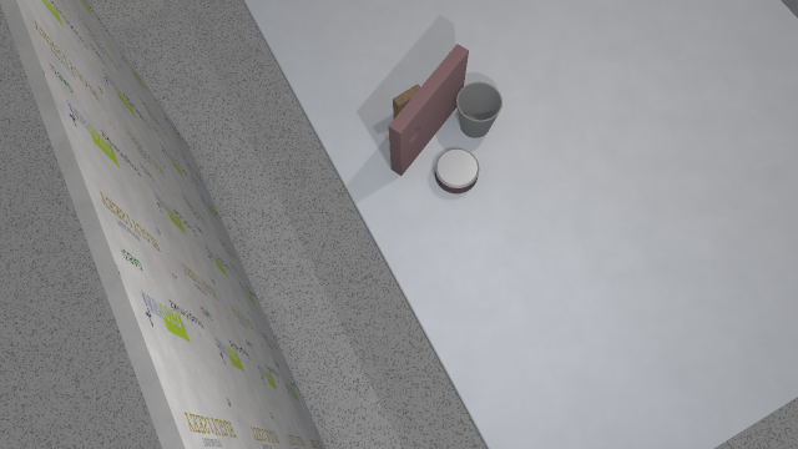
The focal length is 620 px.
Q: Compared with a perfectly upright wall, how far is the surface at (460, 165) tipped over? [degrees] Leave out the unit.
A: 90
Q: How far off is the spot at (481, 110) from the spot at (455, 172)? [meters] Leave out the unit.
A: 0.16
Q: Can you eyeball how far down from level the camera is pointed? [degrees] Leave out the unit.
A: 69
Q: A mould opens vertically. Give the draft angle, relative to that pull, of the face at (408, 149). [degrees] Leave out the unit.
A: 0
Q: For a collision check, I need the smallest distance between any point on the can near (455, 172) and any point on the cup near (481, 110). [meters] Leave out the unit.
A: 0.04
